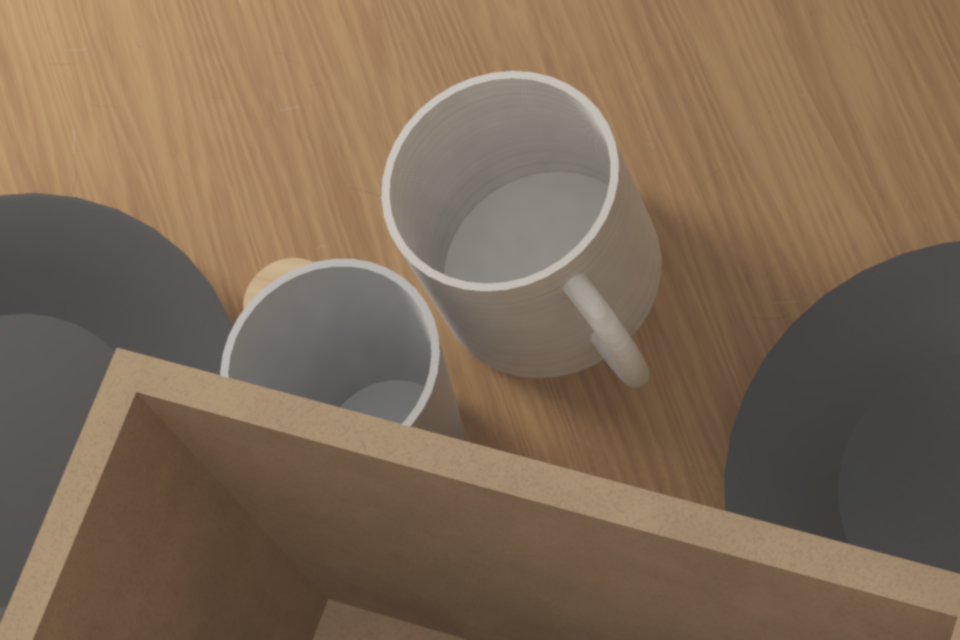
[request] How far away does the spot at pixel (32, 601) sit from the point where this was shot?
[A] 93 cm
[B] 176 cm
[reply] A
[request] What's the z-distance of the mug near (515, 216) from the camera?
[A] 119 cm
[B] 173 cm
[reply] A
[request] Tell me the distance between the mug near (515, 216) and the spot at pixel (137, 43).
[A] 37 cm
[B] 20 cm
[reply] B
